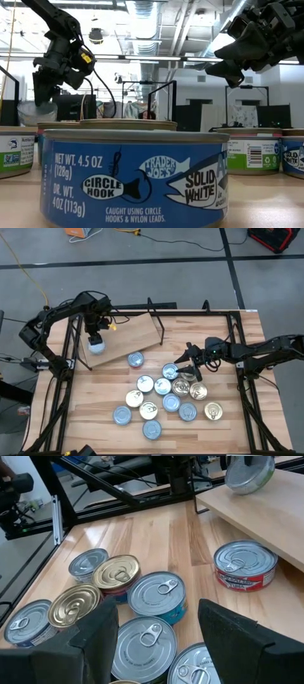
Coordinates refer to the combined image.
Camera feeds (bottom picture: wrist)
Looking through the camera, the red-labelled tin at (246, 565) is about twenty-nine centimetres away.
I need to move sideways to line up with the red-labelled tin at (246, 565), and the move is fourteen centimetres right.
